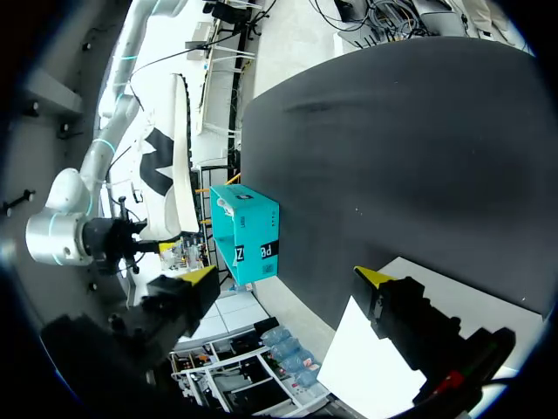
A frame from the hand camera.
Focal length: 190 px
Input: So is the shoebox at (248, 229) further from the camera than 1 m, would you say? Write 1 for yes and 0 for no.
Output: 0
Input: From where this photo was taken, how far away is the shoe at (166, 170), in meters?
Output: 0.222 m
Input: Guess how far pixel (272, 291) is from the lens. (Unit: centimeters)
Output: 254.1 cm
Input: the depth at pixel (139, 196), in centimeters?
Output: 192.2 cm
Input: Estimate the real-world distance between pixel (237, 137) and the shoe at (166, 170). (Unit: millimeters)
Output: 3148 mm
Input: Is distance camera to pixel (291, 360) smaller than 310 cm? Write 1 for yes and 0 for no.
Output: 1
